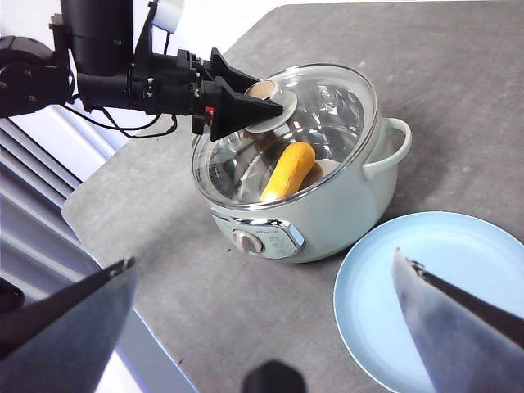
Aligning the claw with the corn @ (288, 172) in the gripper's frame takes 1.0 inches right and 2.6 inches down.
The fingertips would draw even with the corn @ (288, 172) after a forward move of 12.6 inches.
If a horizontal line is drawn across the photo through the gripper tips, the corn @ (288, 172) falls above it.
